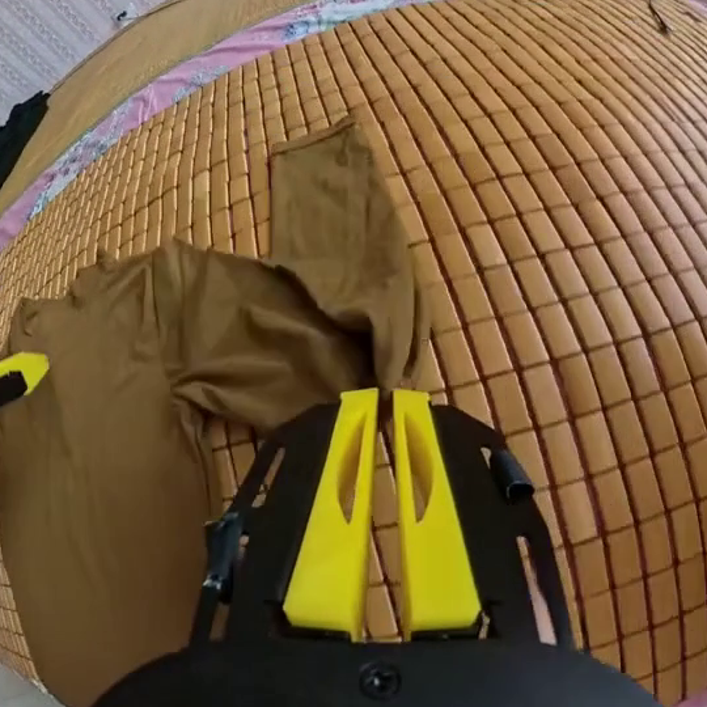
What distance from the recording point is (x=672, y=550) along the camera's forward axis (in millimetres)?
167

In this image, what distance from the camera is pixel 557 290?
0.241 meters

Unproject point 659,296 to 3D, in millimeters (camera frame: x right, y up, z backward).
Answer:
(229, 49, -217)

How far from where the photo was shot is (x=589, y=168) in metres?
0.260

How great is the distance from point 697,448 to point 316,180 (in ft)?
1.279

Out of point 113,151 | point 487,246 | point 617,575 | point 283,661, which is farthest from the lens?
point 113,151

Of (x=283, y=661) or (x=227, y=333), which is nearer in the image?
(x=283, y=661)

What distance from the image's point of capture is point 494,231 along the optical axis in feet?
0.881

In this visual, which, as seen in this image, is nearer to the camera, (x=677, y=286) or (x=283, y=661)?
(x=283, y=661)

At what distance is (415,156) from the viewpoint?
1.015 ft

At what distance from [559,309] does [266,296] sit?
226 mm

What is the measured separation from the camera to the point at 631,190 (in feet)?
0.801

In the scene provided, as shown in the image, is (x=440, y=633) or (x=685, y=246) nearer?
(x=440, y=633)

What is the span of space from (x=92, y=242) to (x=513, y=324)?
1.746 feet

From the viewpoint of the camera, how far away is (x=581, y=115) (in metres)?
0.276

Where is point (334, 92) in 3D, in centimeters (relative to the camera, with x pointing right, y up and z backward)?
(-2.7, 30.4, -37.2)

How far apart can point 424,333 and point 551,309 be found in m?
0.094

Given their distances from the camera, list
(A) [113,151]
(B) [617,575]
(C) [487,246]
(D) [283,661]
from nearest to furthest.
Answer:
(D) [283,661]
(B) [617,575]
(C) [487,246]
(A) [113,151]

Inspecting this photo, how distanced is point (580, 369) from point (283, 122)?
1.312 feet

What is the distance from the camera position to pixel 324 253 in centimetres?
30.4

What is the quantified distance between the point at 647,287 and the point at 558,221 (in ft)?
0.284

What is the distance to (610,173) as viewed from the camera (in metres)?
0.253

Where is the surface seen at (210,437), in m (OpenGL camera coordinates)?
(-0.120, -0.068, -0.288)
